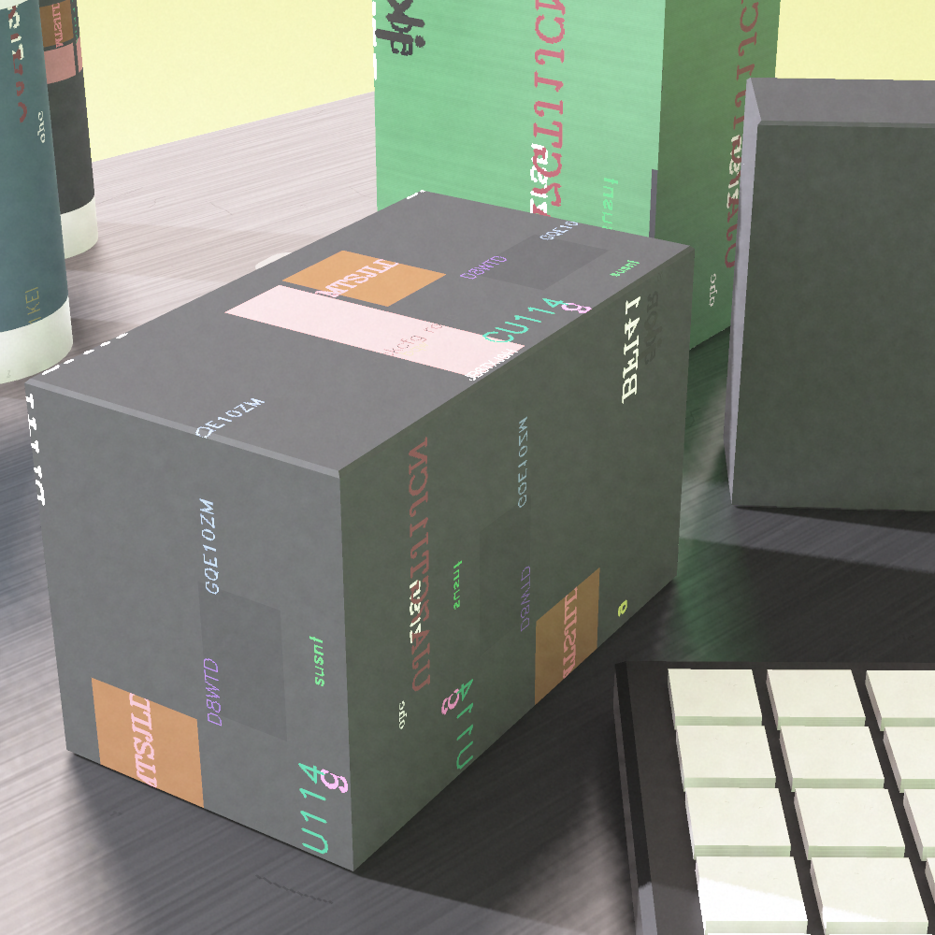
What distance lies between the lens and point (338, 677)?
32.0 centimetres

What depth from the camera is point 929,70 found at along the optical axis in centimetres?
336.1

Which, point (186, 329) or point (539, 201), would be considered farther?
point (539, 201)

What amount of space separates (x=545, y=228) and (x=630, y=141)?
0.366 feet

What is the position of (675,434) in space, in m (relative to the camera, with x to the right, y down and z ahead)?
(0.045, -0.007, 0.411)

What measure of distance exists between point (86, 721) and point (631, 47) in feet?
0.77

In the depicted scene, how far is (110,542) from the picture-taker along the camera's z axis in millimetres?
339

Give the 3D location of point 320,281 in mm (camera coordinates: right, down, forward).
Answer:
(-29, -37, 377)

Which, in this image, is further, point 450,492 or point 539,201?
point 539,201

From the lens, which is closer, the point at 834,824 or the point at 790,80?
the point at 834,824

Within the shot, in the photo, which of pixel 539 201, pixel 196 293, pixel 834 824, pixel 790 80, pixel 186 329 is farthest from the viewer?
pixel 196 293

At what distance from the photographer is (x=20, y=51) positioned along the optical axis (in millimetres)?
499

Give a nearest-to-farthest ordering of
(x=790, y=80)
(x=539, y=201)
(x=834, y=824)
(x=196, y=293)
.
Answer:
(x=834, y=824)
(x=790, y=80)
(x=539, y=201)
(x=196, y=293)

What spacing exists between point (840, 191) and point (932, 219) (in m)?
0.02

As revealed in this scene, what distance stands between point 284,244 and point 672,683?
0.31m

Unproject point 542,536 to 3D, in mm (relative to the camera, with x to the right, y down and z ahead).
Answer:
(15, 13, 369)

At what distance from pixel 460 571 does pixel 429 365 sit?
3.8 centimetres

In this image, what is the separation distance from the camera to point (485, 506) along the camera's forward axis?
34.6cm

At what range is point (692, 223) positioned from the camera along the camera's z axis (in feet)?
1.73

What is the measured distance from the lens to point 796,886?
30.8 cm

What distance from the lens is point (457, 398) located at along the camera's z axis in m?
0.33

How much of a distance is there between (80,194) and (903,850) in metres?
0.39

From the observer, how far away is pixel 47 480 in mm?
342
